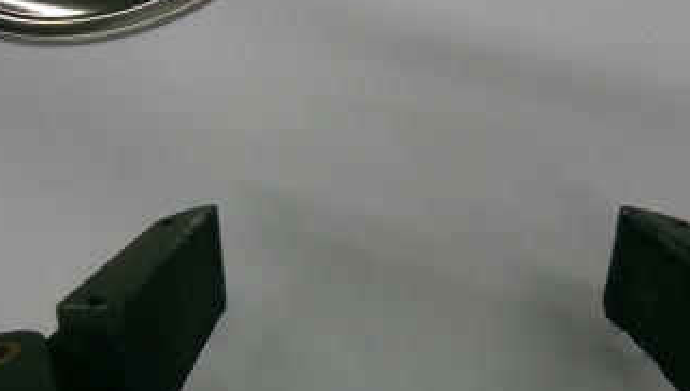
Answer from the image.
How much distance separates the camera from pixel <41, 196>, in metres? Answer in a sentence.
Pixel <41, 196> sits 0.132 m from the camera.

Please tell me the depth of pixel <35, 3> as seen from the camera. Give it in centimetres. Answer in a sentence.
Along the camera's viewing axis, pixel <35, 3> is 16.2 cm out.

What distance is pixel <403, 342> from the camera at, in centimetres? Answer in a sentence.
From where the picture was taken, pixel <403, 342> is about 10.7 cm away.

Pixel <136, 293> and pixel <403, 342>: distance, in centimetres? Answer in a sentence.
The vector from pixel <136, 293> to pixel <403, 342> has a length of 6.3 cm.

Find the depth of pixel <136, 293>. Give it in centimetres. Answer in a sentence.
From where the picture was taken, pixel <136, 293> is about 6.3 cm away.

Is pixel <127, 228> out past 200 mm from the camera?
no

